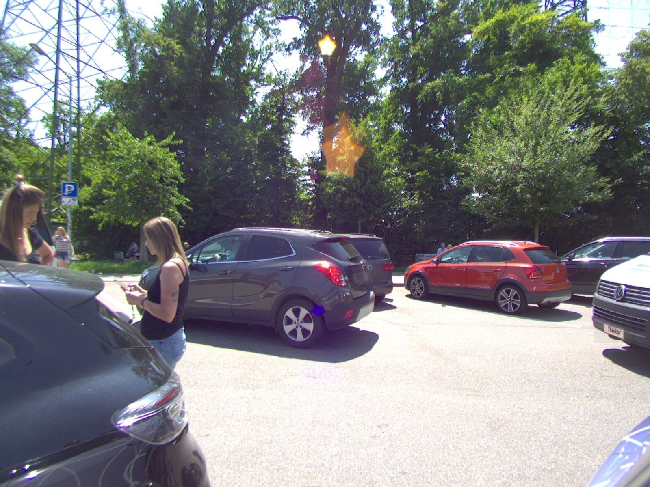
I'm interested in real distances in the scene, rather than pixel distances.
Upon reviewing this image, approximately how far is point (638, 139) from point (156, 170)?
2445 cm

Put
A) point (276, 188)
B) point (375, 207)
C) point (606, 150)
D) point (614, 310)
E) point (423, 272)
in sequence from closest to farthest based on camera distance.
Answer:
point (614, 310) < point (423, 272) < point (375, 207) < point (606, 150) < point (276, 188)

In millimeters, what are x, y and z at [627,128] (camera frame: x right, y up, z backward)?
(16182, 5933, -21991)

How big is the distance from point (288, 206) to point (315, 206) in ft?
6.03

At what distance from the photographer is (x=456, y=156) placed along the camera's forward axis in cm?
2497

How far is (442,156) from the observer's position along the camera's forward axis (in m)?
25.0

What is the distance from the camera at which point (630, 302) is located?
4928 millimetres

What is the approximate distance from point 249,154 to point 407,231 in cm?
1200

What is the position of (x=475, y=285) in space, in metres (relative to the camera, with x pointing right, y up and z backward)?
(3.32, -0.90, -9.05)

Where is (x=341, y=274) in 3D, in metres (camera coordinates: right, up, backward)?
(0.22, -0.40, -5.56)

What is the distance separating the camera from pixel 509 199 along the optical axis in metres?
17.9

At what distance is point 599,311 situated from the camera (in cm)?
563

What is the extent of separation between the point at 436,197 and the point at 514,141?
7220 millimetres

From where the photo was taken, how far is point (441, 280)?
9.84 metres

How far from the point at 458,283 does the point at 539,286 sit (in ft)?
5.94

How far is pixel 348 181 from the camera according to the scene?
58.9ft

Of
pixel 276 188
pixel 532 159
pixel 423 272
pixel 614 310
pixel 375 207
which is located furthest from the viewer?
pixel 276 188

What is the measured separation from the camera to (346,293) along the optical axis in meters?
5.48

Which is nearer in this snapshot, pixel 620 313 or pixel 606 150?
pixel 620 313

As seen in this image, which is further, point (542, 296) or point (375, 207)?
point (375, 207)

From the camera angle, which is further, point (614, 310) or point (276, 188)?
point (276, 188)

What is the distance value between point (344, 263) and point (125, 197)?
46.6 feet

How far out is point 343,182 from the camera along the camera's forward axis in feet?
61.9
